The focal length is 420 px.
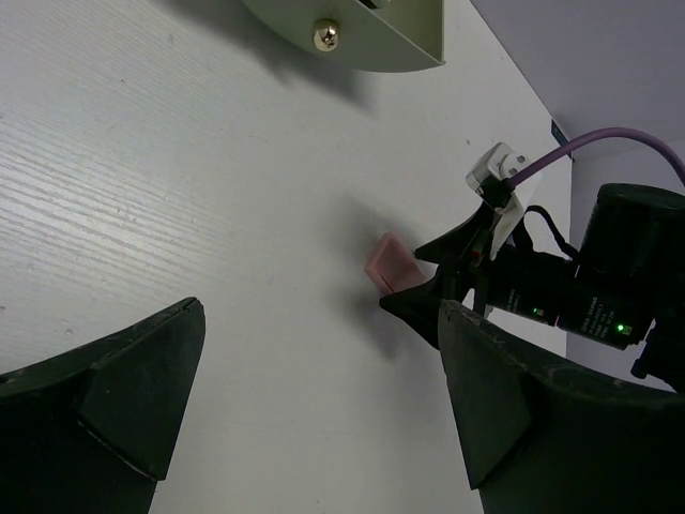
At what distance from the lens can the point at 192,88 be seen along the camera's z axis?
0.304 metres

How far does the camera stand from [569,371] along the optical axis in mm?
83

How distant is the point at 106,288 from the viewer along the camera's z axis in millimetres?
256

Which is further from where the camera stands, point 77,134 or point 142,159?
point 142,159

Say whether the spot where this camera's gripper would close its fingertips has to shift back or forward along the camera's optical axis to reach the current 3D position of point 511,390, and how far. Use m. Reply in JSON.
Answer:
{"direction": "back", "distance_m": 0.063}

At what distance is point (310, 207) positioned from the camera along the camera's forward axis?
37.2 centimetres

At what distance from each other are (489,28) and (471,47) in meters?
0.083

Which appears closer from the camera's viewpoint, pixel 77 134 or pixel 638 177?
pixel 77 134

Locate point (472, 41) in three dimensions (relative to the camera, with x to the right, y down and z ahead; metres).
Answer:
(0.200, -0.318, 0.604)

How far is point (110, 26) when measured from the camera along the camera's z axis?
269mm

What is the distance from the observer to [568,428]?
65mm

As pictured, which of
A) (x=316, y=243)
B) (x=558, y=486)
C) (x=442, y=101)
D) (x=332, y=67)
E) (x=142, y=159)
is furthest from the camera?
(x=442, y=101)

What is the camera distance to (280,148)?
355mm

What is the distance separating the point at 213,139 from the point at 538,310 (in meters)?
0.284

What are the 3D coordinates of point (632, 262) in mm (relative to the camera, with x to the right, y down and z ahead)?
(201, 1, 281)

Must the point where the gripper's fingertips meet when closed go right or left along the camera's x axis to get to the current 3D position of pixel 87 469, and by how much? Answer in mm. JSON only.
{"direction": "left", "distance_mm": 43}

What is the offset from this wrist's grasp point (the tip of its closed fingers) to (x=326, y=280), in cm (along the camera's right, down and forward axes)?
(-0.1, 0.0, 23.0)

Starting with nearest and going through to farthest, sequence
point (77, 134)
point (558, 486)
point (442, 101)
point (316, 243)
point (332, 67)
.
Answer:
point (558, 486) → point (77, 134) → point (316, 243) → point (332, 67) → point (442, 101)

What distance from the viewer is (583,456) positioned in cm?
6.1

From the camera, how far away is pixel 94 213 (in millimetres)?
254

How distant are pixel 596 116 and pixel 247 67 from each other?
0.725 meters

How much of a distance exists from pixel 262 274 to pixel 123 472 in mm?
242

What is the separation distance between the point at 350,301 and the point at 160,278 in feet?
0.585

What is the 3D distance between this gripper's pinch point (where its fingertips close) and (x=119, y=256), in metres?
0.173

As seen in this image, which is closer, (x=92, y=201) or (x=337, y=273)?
(x=92, y=201)

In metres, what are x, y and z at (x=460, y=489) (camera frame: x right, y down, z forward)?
(0.151, 0.273, 0.497)

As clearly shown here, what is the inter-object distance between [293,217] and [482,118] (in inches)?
15.33
